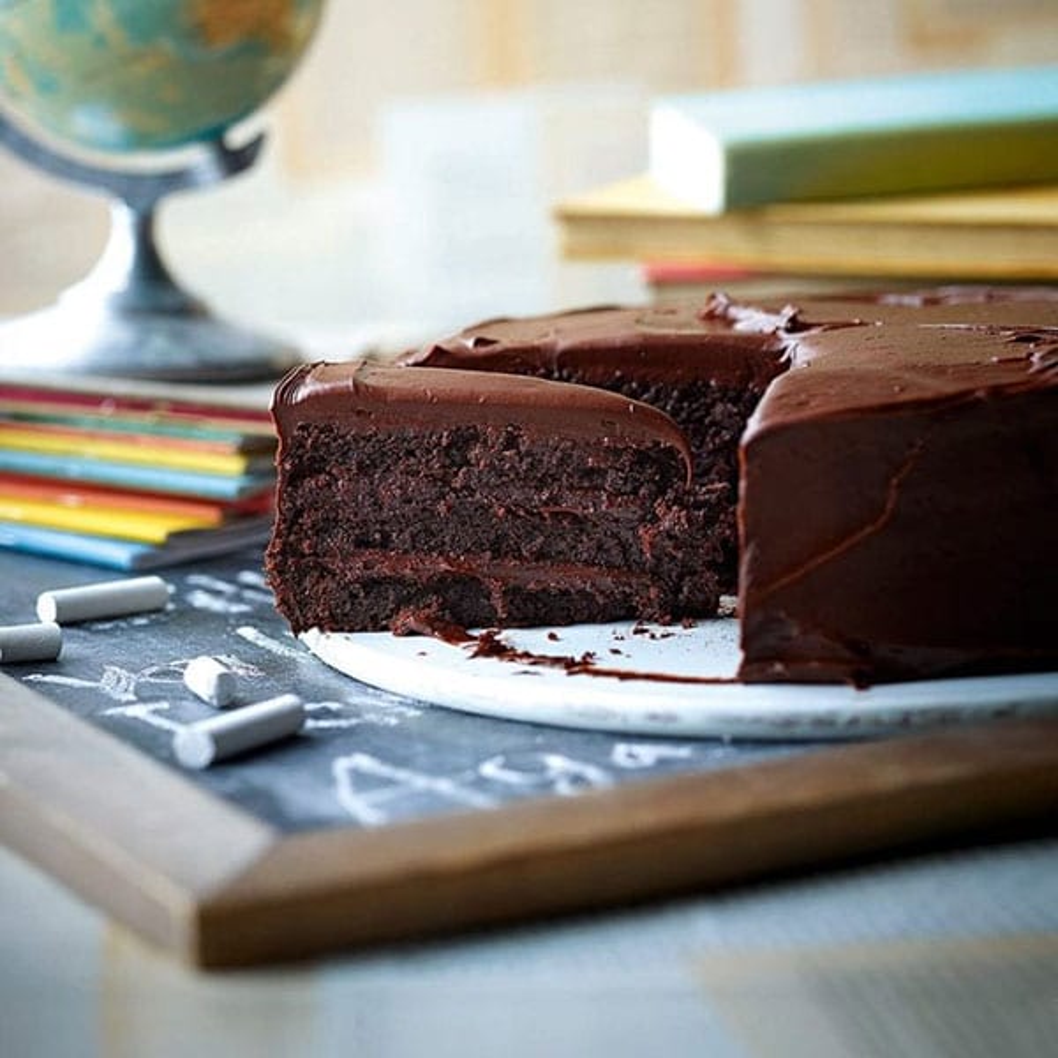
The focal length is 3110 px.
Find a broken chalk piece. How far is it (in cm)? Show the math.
Location: (103, 600)
Edge pixels: (37, 609), (168, 591)
Size in pixels = √((168 − 37)² + (609 − 591)²) = 132 px
Physical size ≈ 3.6 cm
Depth = focal length × physical size / size in pixels = 3110 × 3.6 / 132 = 84.8 cm
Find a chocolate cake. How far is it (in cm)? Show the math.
Location: (478, 503)
Edge pixels: (281, 485), (711, 528)
Size in pixels = √((711 − 281)² + (528 − 485)²) = 432 px
Physical size ≈ 11.3 cm
Depth = focal length × physical size / size in pixels = 3110 × 11.3 / 432 = 81.3 cm
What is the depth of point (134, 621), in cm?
84.7
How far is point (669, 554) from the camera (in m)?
0.823
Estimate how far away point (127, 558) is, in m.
0.900
